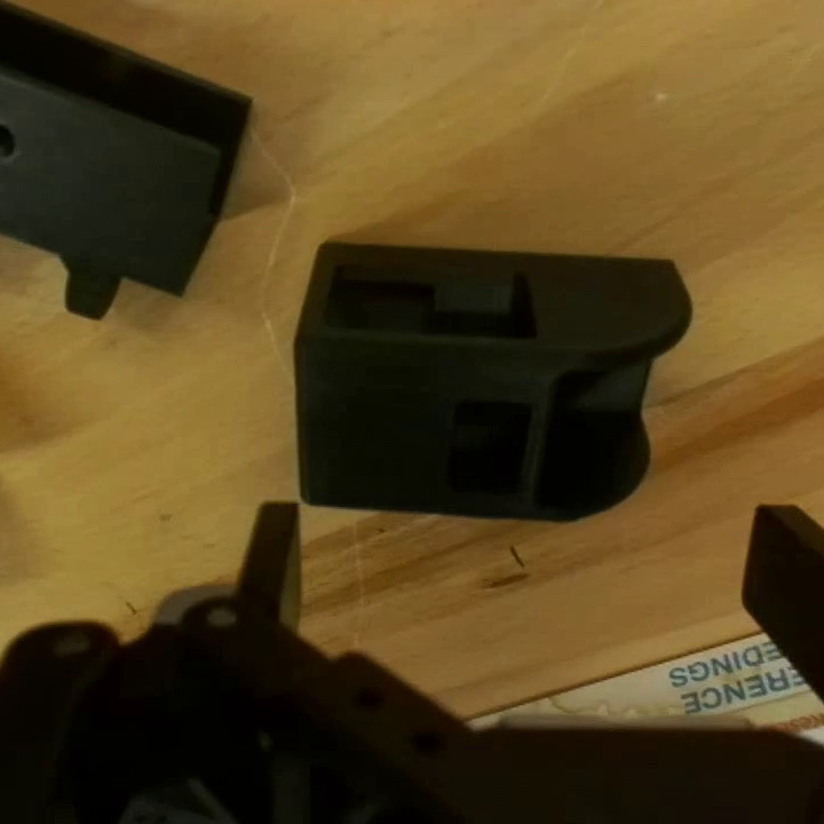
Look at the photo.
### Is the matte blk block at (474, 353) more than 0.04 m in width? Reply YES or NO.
YES.

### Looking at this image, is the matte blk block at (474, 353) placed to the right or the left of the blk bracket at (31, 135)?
right

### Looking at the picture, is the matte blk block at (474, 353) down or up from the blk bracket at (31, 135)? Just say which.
down

